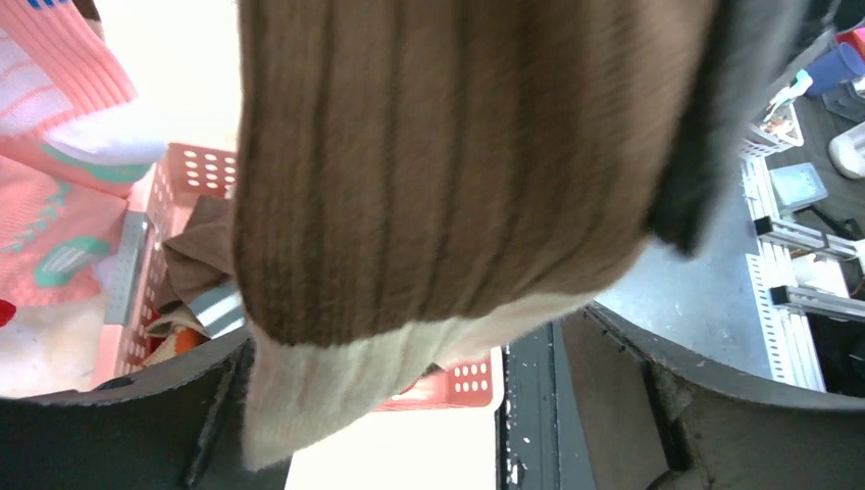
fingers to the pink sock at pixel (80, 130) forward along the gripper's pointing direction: 11.0 cm
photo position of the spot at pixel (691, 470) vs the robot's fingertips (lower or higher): lower
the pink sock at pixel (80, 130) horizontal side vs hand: left
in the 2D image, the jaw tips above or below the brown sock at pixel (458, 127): below
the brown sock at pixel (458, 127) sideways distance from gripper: right 0.2 cm
